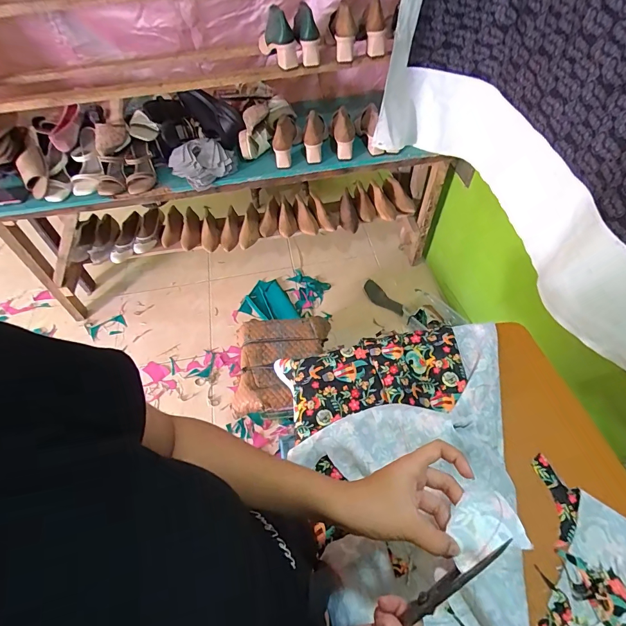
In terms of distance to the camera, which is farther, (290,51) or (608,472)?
(290,51)

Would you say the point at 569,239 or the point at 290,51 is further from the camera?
the point at 290,51

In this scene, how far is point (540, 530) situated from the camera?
53.1 cm

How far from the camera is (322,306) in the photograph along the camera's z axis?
165.4 centimetres

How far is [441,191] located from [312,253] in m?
0.682

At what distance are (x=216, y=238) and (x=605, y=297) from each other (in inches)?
53.73

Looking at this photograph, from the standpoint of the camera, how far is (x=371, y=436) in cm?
55.6

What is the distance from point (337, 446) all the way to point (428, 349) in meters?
0.254

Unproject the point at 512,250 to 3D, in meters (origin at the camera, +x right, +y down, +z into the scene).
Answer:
(0.705, -0.221, 1.301)

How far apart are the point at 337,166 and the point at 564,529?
108.4 cm

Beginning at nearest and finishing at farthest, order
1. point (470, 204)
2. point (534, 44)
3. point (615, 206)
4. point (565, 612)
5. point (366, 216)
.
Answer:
point (565, 612) < point (615, 206) < point (534, 44) < point (470, 204) < point (366, 216)

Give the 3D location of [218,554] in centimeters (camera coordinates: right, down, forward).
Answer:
(-10.5, 27.0, 41.1)

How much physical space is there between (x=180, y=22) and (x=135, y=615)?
1.481 meters

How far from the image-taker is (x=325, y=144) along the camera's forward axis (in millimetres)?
1239

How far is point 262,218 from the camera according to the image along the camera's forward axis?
160.4cm

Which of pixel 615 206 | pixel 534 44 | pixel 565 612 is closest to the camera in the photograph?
pixel 565 612

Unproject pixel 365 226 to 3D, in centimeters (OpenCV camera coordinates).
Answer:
(26.6, -43.9, 186.9)

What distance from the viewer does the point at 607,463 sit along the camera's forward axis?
0.749 meters

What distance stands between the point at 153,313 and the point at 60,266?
0.399 m

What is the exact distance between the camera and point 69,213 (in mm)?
1195

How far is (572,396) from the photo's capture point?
81.3 centimetres

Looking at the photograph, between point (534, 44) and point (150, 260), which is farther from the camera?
point (150, 260)

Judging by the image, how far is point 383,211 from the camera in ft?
5.422
